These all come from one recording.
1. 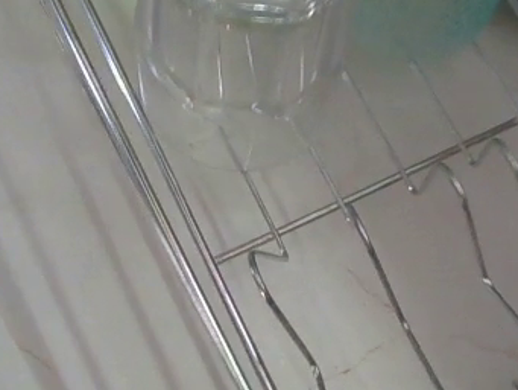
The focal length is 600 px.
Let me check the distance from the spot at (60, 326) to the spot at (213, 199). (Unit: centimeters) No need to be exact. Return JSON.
{"estimate_cm": 8}
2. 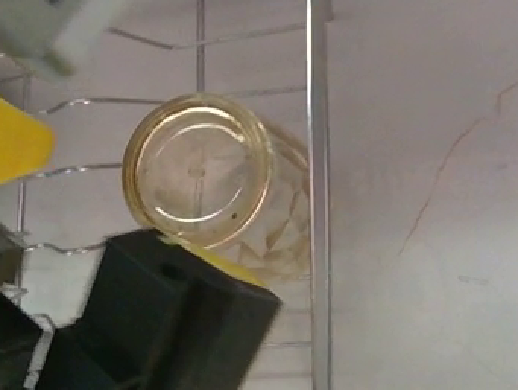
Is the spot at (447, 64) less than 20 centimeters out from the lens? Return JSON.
{"estimate": false}
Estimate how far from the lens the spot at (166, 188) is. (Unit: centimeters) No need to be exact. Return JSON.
{"estimate_cm": 21}
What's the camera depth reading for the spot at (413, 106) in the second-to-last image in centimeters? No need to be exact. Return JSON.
{"estimate_cm": 28}
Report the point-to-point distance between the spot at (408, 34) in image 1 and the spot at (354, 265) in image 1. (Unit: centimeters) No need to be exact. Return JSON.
{"estimate_cm": 10}
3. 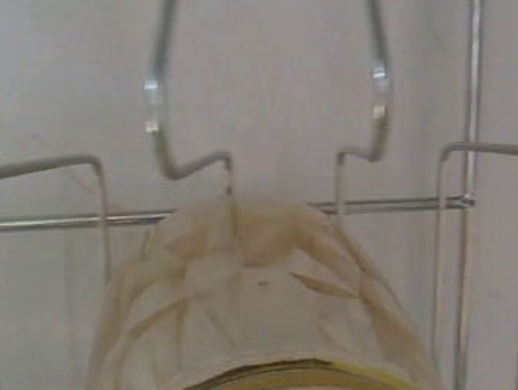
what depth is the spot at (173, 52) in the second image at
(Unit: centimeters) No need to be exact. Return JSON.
{"estimate_cm": 35}
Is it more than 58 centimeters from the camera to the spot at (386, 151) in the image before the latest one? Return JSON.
{"estimate": false}
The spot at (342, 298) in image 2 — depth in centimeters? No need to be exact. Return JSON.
{"estimate_cm": 29}
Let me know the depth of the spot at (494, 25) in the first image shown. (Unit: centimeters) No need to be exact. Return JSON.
{"estimate_cm": 30}
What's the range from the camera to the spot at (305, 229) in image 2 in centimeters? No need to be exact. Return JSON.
{"estimate_cm": 22}
